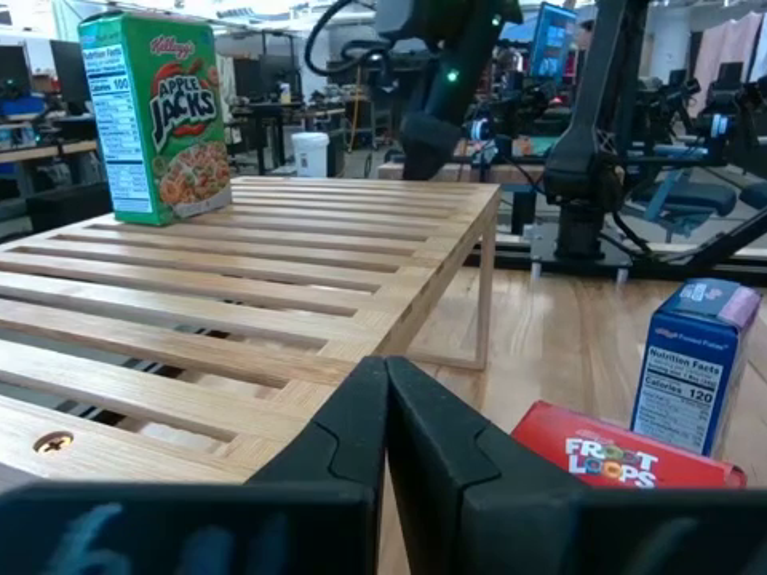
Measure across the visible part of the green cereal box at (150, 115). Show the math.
True size: about 7.9 cm
Opposite edges: (98, 126), (219, 102)
Size in the image = sqrt((219 - 98)^2 + (126 - 102)^2) = 123 px
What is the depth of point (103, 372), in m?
0.146
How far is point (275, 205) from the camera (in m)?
0.375
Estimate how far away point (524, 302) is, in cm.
61.9
